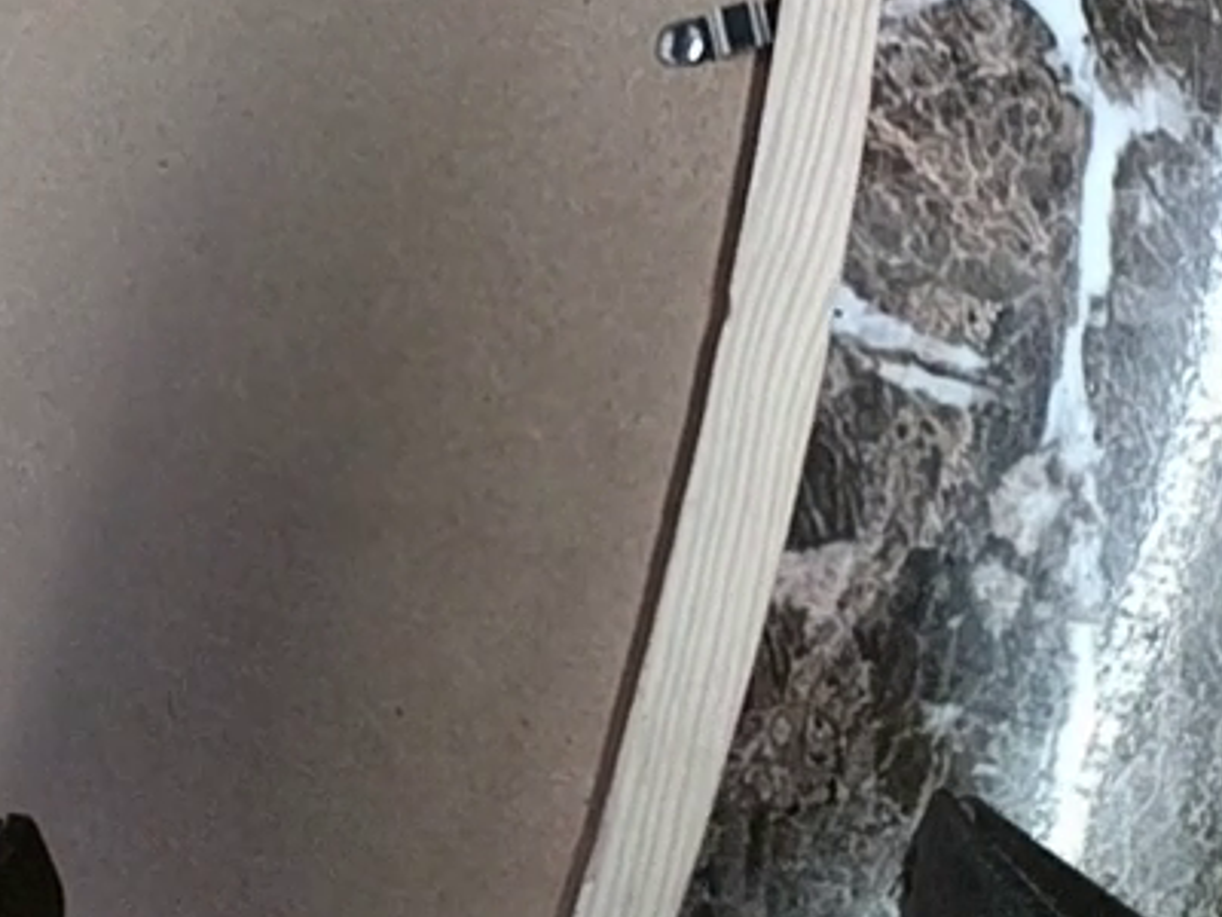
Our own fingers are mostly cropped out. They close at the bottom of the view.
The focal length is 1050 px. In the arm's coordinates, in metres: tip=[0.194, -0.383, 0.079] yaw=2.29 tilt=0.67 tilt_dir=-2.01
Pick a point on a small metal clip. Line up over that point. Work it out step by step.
Small metal clip: pixel (734, 32)
Going straight down, the gripper lands at: (592, 770)
Gap right in the picture ≈ 0.025 m
Gap up in the picture ≈ 0.108 m
Picture right, in the arm's axes = (cos(yaw), sin(yaw)) = (cos(2.29), sin(2.29)) = (-0.659, 0.752)
Picture up, in the arm's axes = (-sin(yaw), cos(yaw)) = (-0.752, -0.659)
Move = gap right * picture right + gap up * picture up = 0.025 * (-0.659, 0.752) + 0.108 * (-0.752, -0.659) = (-0.098, -0.052) m
Goal = tip + move = (0.194, -0.383) + (-0.098, -0.052) = (0.096, -0.435) m
Distance to move = sqrt((-0.098)^2 + (-0.052)^2) = 0.111 m
Already lined up (within 0.02 m)? 0.111 >= 0.02, so no
